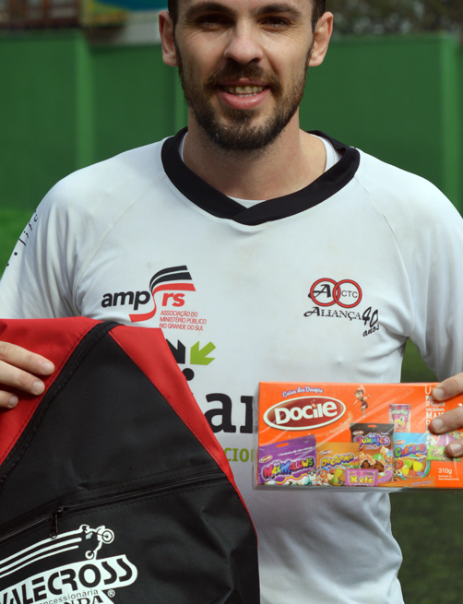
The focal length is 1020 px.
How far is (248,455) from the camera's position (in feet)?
5.85

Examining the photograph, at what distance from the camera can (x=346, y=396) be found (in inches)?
62.8

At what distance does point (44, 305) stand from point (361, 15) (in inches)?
656

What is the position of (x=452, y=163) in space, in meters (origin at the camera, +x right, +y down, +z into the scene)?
(2.80, -1.76, 12.96)

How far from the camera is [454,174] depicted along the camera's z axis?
13.0 meters

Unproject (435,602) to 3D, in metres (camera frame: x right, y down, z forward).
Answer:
(0.77, 1.13, 3.84)

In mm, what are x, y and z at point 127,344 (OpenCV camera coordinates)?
(-162, 66, 1600)

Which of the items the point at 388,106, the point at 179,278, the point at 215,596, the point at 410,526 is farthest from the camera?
the point at 388,106

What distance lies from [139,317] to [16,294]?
0.91ft

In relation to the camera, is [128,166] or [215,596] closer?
[215,596]

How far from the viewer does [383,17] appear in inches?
685

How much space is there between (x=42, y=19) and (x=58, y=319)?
2287cm

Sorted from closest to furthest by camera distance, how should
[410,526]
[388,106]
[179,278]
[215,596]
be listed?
[215,596]
[179,278]
[410,526]
[388,106]

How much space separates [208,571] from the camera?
58.6 inches

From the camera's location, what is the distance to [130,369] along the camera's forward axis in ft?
5.23

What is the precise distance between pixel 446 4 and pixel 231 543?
16.8 m

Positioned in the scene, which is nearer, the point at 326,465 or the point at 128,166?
the point at 326,465

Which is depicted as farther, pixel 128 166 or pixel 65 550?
pixel 128 166

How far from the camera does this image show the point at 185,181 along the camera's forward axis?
6.30 ft

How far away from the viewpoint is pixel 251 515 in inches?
70.8

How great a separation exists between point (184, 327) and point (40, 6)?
22.8m

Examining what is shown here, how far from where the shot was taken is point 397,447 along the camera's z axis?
1575 millimetres

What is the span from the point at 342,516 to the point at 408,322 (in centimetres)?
38
